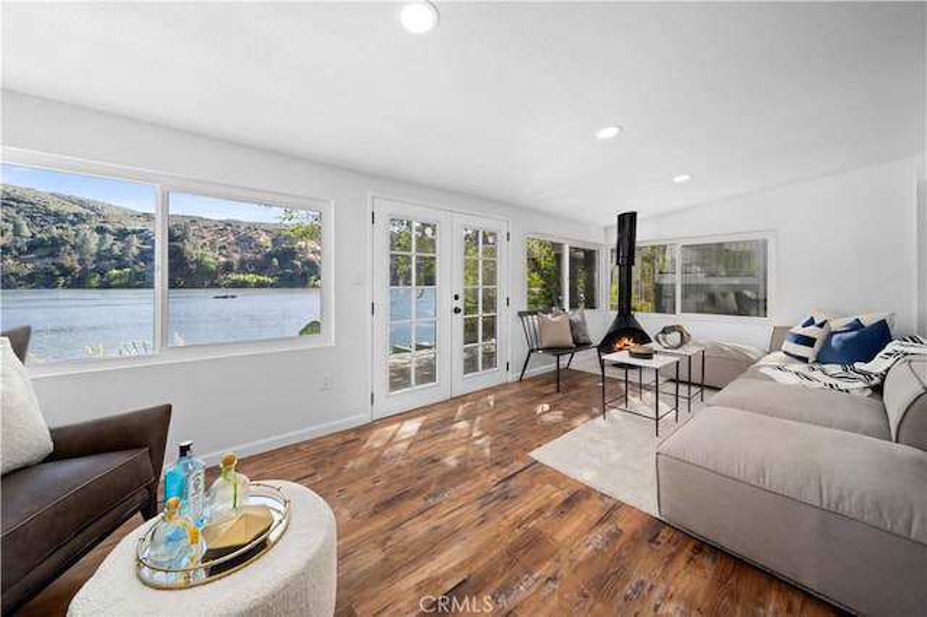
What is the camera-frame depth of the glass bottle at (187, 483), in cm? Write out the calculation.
Edge pixels: (190, 440), (190, 521)
True size across the view ≈ 25.6 cm
Size in pixels = 521 - 440 = 81 px
Focal length ≈ 340 px
Distance = focal length · true size / size in pixels = 340 · 25.6 / 81 = 107.5 cm
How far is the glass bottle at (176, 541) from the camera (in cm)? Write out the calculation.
Edge pixels: (174, 497), (174, 585)
True size across the view ≈ 24.5 cm
Size in pixels = 585 - 497 = 88 px
Distance = focal length · true size / size in pixels = 340 · 24.5 / 88 = 94.7 cm
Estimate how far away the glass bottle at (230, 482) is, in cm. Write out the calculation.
Edge pixels: (229, 452), (226, 514)
True size across the view ≈ 20.6 cm
Size in pixels = √((229 - 226)² + (514 - 452)²) = 62 px
Distance = focal length · true size / size in pixels = 340 · 20.6 / 62 = 113.0 cm
